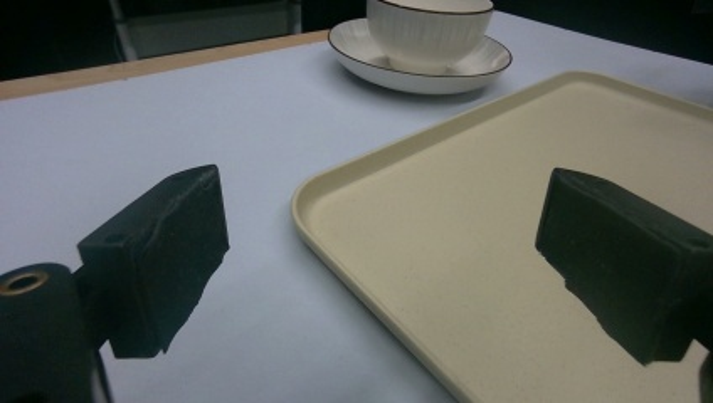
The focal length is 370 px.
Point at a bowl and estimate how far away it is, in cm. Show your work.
Position in the image: (426, 32)
Edge pixels: (372, 36), (481, 36)
Size in the image = 481 - 372 = 109 px
Actual size ≈ 9.6 cm
Depth = focal length × actual size / size in the image = 370 × 9.6 / 109 = 32.6 cm
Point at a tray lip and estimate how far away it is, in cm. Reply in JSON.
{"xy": [545, 88], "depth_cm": 35.3}
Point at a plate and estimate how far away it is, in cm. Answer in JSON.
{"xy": [471, 66], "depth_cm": 38.6}
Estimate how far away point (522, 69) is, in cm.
41.5
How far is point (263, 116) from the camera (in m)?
0.288
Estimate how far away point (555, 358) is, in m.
0.146
